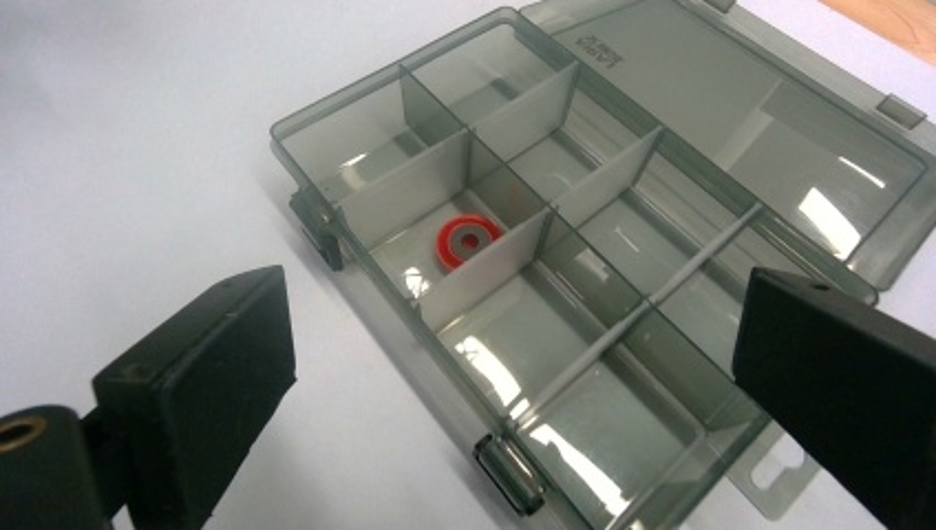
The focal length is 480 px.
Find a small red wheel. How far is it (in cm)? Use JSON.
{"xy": [469, 232], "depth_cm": 21.1}
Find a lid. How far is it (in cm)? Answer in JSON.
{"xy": [824, 144], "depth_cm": 24.3}
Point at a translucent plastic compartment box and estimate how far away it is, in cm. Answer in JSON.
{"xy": [517, 115], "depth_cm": 20.8}
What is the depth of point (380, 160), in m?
0.23
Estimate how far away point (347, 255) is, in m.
0.21
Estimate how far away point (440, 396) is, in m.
0.18
